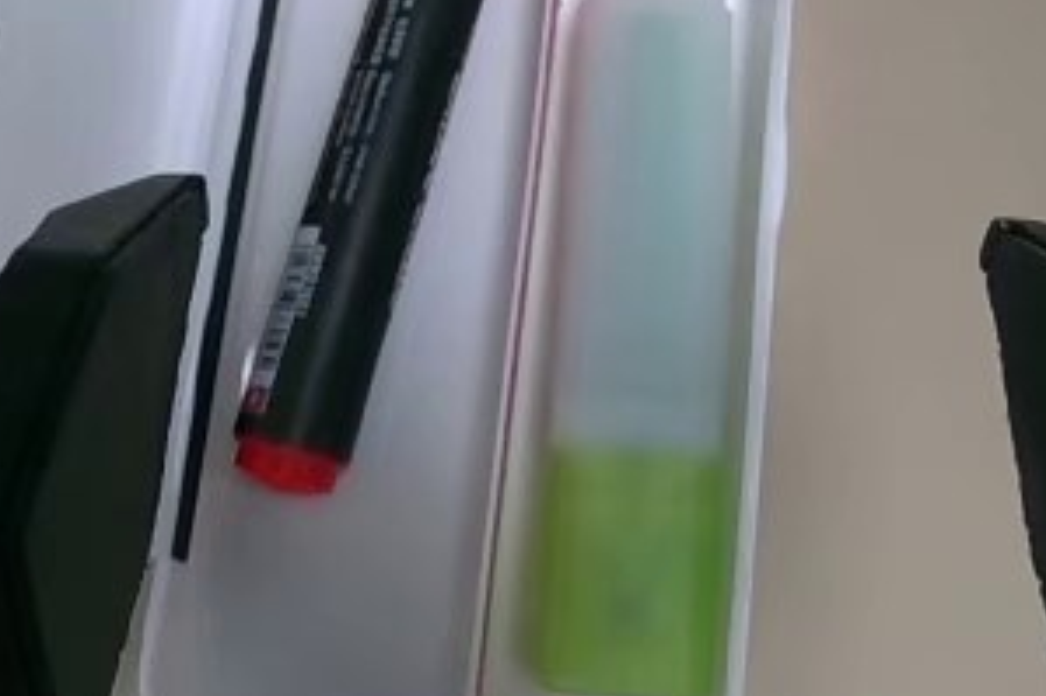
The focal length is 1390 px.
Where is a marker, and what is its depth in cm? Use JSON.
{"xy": [306, 396], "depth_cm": 20.4}
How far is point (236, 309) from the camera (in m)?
0.22
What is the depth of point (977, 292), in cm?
21.4
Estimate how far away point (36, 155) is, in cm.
19.1
